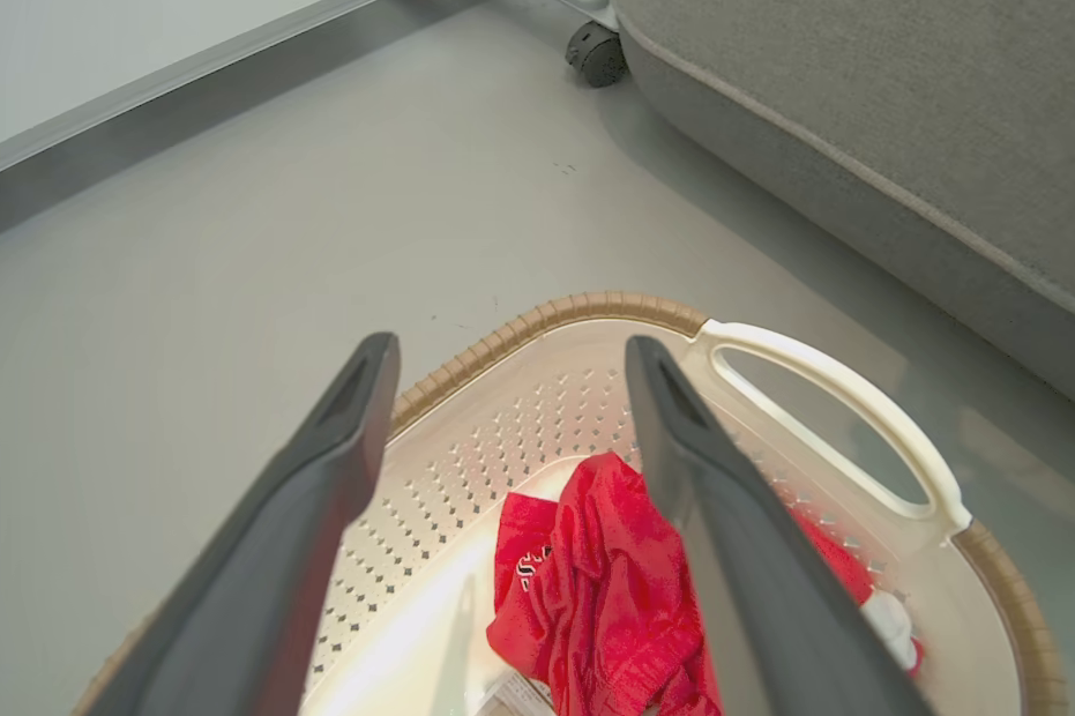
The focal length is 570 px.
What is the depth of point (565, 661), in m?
0.248
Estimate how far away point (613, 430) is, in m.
0.295
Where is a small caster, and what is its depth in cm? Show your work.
Position in the image: (595, 53)
Edge pixels: (576, 31), (620, 78)
Size in pixels = √((620 - 576)² + (78 - 31)²) = 64 px
Physical size ≈ 6.2 cm
Distance from the camera = focal length × physical size / size in pixels = 570 × 6.2 / 64 = 55.2 cm
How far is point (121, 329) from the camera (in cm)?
41.4
